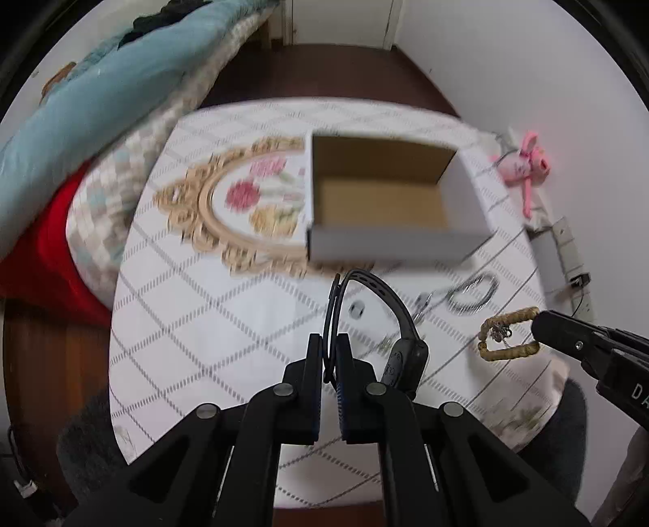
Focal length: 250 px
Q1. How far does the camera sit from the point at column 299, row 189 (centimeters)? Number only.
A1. 27.9

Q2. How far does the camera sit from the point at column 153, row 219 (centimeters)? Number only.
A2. 25.5

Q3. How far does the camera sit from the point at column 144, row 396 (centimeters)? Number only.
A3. 18.5

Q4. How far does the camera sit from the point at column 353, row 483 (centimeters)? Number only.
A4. 17.4

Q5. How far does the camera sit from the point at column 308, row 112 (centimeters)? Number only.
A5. 33.8

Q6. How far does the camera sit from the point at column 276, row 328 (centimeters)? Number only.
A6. 22.4

